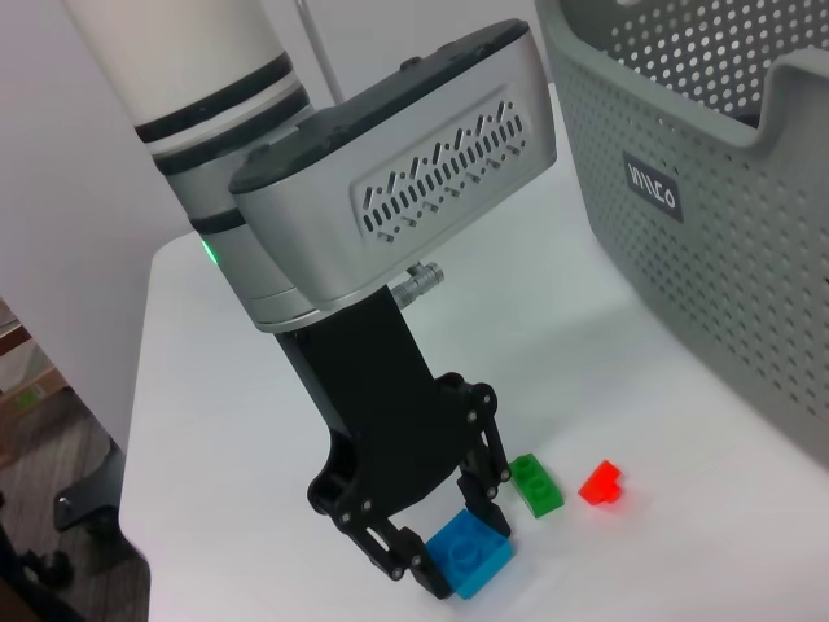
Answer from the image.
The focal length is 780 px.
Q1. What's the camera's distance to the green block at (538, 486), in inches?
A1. 14.8 in from the camera.

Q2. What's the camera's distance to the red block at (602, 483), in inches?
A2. 14.3 in from the camera.

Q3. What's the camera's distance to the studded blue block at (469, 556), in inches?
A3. 14.1 in from the camera.

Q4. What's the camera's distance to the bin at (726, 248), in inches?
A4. 12.9 in from the camera.

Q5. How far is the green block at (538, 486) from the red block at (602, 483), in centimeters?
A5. I'd say 3.1 cm.

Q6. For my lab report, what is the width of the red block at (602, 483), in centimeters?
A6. Looks like 1.5 cm.

